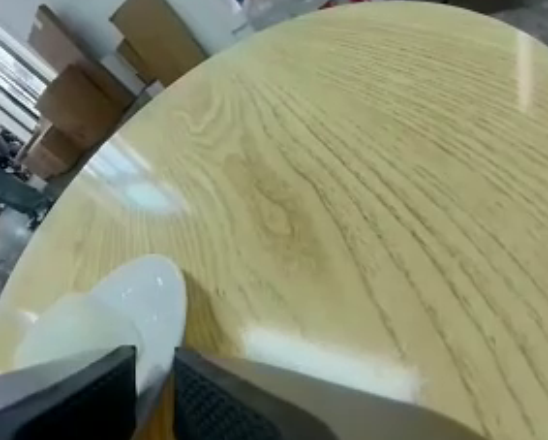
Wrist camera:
Between point x=339, y=344 and point x=26, y=10, the one that comes first in depth is point x=339, y=344.
The real-world distance between point x=26, y=10 and point x=413, y=57 is approximately 3.443m.
Of point x=14, y=301 and point x=413, y=57, the one nearer the lens is point x=413, y=57.
Point x=39, y=196 has a depth from the camera of 1.865m.
